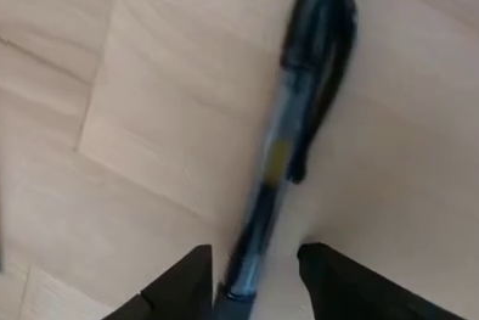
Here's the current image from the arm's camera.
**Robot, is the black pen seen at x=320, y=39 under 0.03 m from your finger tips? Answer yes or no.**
no

